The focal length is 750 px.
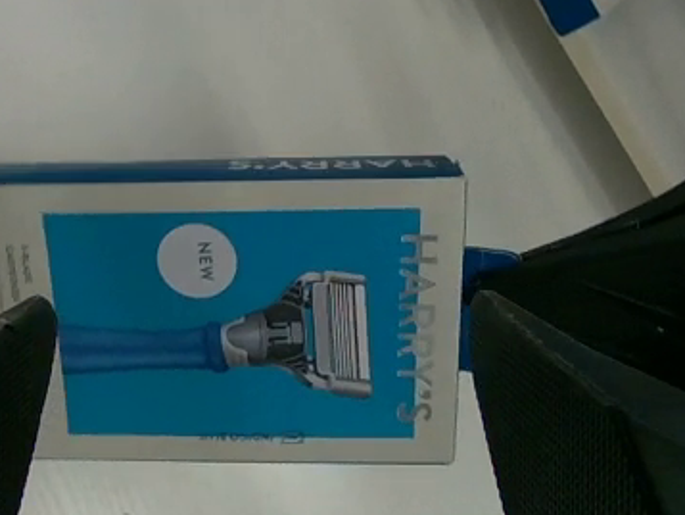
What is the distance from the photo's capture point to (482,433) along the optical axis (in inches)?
19.45

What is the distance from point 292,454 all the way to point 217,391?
0.120 feet

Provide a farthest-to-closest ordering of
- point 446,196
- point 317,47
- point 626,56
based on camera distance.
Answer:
1. point 626,56
2. point 317,47
3. point 446,196

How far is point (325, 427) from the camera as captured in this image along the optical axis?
269mm

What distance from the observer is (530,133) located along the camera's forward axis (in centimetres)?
60.2

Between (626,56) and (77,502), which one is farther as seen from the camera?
(626,56)

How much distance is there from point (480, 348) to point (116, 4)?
332 mm

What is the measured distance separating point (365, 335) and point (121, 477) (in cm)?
15.9

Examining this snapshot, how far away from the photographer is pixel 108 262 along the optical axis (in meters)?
0.241

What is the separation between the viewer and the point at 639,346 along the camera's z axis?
0.272 m

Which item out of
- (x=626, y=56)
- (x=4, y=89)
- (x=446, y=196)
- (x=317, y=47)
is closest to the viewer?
(x=446, y=196)

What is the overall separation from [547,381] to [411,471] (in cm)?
35.5

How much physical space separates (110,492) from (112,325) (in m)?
0.127

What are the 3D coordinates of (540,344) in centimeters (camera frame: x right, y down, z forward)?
(2.9, 1.3, 11.7)

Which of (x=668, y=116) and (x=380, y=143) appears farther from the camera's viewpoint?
(x=668, y=116)

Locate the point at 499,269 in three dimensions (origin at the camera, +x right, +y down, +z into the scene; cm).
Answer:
(5.6, 0.4, 28.0)

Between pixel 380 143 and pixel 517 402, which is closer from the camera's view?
pixel 517 402

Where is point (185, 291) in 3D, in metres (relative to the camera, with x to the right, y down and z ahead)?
(-0.052, 0.011, 0.247)

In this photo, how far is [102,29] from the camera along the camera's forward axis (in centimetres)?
38.9

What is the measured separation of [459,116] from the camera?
0.554m

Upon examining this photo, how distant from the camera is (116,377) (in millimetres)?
255

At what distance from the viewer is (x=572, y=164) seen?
62.5cm

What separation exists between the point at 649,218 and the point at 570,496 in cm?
18.2
